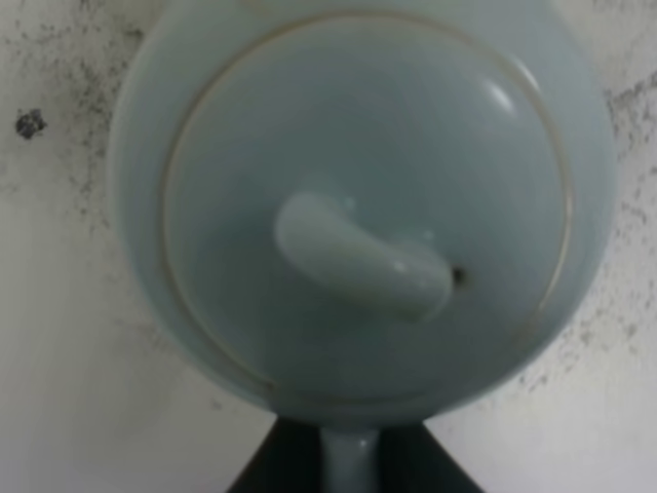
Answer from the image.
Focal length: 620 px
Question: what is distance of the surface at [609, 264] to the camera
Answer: 168 mm

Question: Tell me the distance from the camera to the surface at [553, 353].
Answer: 176 mm

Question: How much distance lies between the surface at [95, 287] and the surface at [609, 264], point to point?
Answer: 145 mm

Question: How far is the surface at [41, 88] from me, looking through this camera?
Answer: 172 mm

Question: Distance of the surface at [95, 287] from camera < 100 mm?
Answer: Nope

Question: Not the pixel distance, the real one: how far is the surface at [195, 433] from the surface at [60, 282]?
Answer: 61 mm

